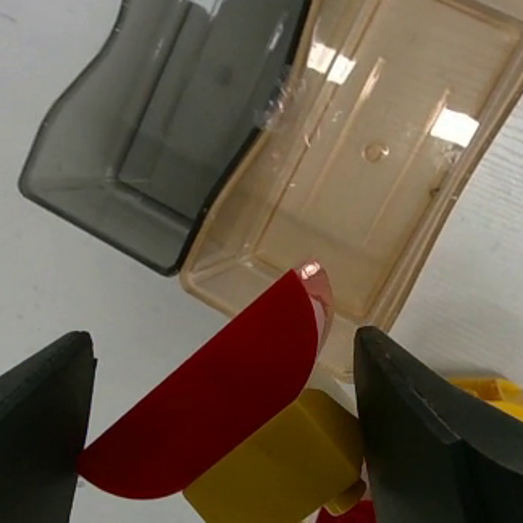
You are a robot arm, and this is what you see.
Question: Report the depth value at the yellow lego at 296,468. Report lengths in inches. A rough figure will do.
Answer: It's roughly 5 in from the lens.

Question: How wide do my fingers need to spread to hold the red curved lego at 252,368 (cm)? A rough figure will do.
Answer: I'd estimate 2 cm.

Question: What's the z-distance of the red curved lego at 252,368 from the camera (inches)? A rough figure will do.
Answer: Approximately 5 in.

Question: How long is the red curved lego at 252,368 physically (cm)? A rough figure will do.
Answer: Probably 6 cm.

